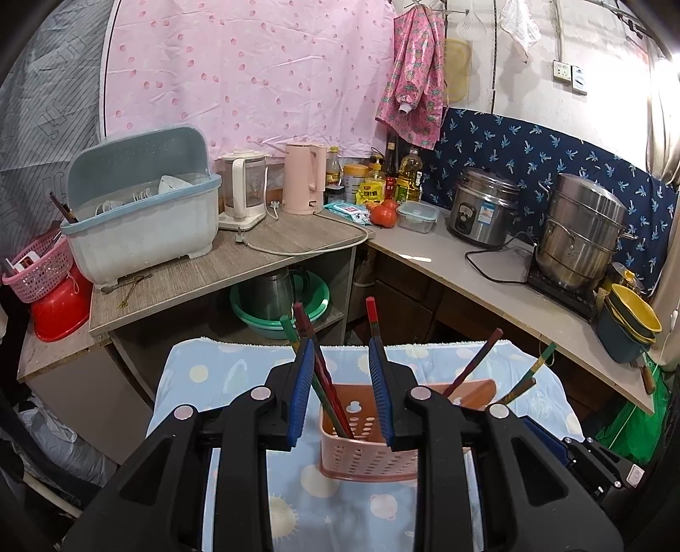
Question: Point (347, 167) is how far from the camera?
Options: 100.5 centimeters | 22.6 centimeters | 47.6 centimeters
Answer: 100.5 centimeters

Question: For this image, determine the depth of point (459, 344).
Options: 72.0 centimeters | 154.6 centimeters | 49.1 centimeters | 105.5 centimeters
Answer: 49.1 centimeters

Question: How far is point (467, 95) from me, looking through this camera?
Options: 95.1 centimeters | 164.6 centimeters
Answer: 95.1 centimeters

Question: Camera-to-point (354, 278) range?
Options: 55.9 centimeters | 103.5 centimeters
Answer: 103.5 centimeters

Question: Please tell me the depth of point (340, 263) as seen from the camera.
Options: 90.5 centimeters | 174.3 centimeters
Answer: 90.5 centimeters

